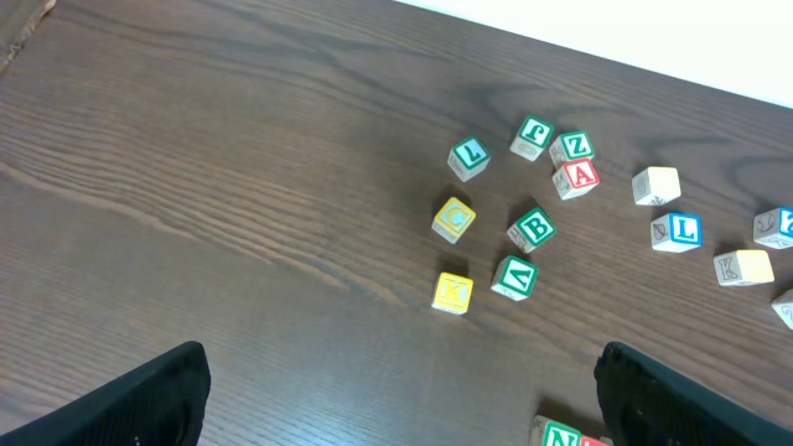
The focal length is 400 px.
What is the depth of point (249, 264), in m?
0.393
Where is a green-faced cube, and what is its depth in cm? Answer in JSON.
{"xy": [535, 131], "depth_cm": 41.2}
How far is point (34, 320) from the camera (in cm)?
37.2
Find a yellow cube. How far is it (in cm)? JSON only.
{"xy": [455, 285], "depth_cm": 36.3}
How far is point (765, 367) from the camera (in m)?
0.378
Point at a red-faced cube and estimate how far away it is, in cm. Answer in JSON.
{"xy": [576, 179], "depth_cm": 39.8}
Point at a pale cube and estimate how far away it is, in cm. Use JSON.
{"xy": [741, 265], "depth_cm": 37.6}
